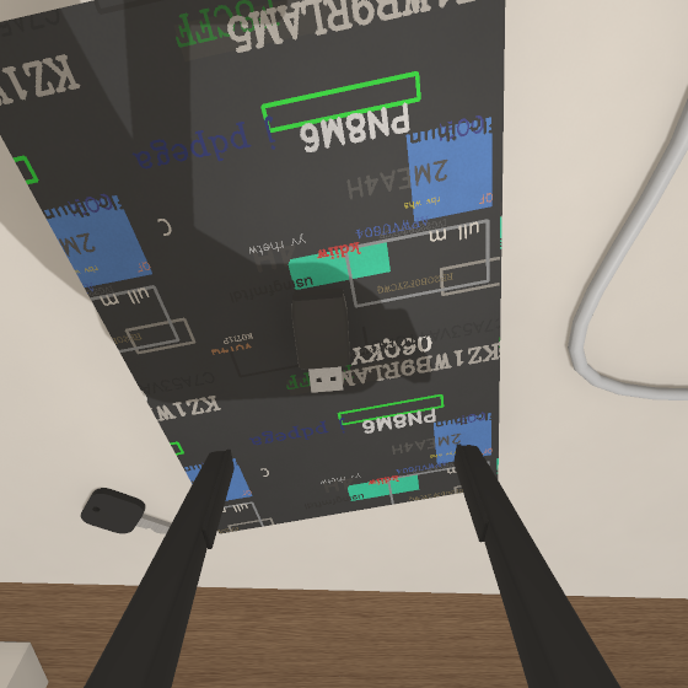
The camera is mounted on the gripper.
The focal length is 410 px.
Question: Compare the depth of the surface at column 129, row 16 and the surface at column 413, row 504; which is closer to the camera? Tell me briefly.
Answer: Looks like the surface at column 129, row 16.

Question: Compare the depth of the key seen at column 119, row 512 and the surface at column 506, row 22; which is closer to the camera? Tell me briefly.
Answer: Looks like the surface at column 506, row 22.

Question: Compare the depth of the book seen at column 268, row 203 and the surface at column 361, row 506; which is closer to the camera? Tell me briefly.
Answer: Looks like the book seen at column 268, row 203.

